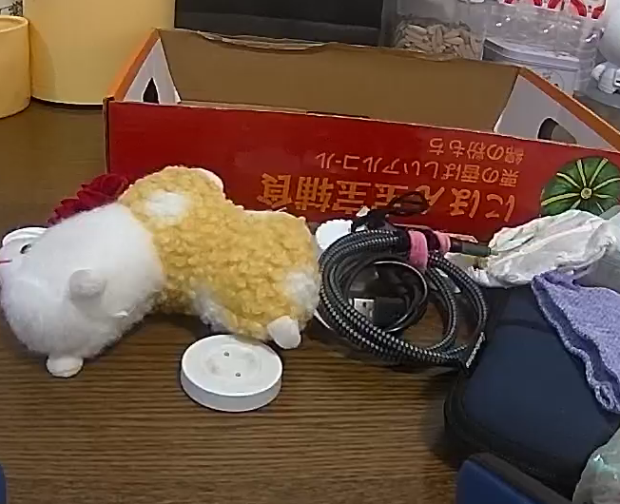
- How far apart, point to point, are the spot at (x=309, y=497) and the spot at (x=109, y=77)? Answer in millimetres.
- 453 mm
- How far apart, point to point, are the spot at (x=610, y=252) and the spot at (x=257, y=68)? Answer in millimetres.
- 343 mm
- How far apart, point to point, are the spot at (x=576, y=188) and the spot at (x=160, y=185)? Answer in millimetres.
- 257 mm
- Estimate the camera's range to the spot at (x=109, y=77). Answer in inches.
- 23.0 in
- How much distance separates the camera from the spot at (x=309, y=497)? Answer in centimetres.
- 23.7 cm
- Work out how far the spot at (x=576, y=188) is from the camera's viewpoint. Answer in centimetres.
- 42.0 cm
